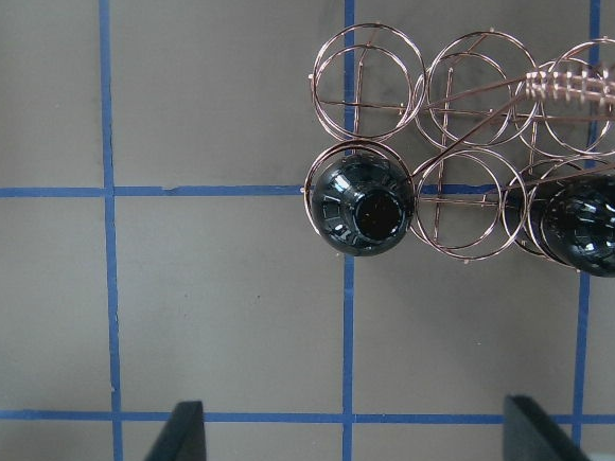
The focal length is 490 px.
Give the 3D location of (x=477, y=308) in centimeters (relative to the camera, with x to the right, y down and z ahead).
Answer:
(17.4, 8.0, 49.8)

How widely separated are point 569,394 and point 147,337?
443 mm

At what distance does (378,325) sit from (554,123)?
267mm

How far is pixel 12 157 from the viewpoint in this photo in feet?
1.65

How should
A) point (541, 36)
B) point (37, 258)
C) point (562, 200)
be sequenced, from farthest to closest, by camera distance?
point (37, 258), point (541, 36), point (562, 200)

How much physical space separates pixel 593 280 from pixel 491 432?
0.622 feet

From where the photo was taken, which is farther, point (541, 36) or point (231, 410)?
point (231, 410)

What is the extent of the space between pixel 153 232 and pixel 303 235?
154 millimetres

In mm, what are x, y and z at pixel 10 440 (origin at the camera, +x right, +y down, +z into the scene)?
(-322, 227, 536)

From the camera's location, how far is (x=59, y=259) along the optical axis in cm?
51.3

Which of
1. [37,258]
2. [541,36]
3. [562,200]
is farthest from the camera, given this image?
[37,258]

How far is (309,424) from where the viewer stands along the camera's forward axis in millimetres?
519

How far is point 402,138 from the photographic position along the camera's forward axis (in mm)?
483

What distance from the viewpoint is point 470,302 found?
497mm

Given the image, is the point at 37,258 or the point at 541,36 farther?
the point at 37,258

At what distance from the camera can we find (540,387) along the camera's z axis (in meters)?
0.50

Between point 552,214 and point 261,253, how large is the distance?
0.27 m

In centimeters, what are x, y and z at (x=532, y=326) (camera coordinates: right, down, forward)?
(23.0, 9.9, 49.7)

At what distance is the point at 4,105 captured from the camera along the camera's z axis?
0.50 m

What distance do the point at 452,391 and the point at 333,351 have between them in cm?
13.0

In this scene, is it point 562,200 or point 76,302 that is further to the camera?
point 76,302

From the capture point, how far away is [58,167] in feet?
1.65

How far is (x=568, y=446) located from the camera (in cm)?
11.4
